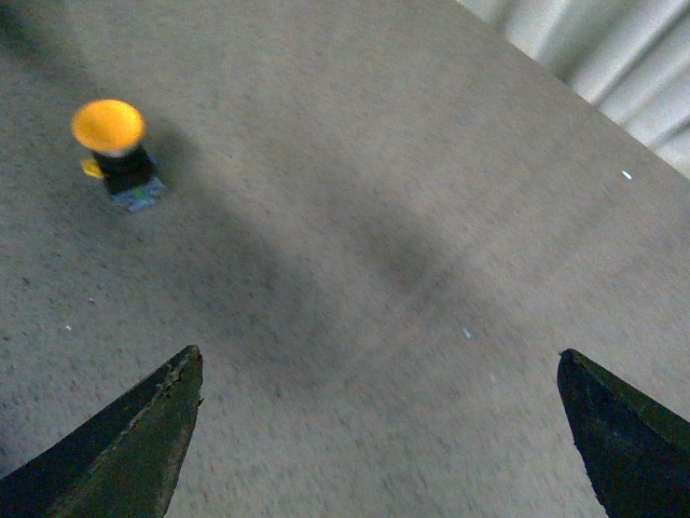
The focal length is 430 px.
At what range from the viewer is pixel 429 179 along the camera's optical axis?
0.381 metres

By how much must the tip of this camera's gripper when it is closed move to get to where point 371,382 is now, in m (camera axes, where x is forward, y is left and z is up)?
(0.185, -0.009, -0.056)

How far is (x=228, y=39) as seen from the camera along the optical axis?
1.345 ft

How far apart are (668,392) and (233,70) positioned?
1.487ft

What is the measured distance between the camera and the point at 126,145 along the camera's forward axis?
0.817 feet

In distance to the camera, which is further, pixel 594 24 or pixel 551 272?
pixel 594 24

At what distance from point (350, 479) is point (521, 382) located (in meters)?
0.141

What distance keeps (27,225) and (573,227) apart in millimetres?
436

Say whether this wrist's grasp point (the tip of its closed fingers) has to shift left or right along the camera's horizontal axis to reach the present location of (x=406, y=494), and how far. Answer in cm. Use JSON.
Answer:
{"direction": "right", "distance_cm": 2.9}

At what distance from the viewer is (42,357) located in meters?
0.251

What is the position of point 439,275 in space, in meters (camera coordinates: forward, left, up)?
(0.336, -0.073, -0.009)

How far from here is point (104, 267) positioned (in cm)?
28.4

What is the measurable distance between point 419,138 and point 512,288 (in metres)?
0.163

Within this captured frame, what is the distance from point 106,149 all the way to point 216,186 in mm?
95

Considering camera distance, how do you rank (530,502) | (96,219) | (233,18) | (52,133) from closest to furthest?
(530,502)
(96,219)
(52,133)
(233,18)

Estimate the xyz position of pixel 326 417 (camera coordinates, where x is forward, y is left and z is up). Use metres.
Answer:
(0.269, 0.012, -0.096)

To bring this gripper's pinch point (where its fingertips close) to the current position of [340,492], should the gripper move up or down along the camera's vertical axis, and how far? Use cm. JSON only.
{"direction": "down", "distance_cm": 11.2}

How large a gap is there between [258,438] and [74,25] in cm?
38.6

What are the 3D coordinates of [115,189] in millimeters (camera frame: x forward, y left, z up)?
(279, 150, 49)

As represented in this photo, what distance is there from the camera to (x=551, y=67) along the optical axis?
0.501 meters

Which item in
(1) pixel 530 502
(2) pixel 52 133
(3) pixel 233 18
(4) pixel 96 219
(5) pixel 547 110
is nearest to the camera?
(1) pixel 530 502

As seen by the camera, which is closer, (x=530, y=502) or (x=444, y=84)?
(x=530, y=502)

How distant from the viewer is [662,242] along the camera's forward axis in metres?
0.404

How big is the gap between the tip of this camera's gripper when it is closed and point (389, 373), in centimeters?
19.9

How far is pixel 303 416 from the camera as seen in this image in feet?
0.876

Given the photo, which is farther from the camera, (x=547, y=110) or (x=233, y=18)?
(x=547, y=110)

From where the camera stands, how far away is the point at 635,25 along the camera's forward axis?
406 millimetres
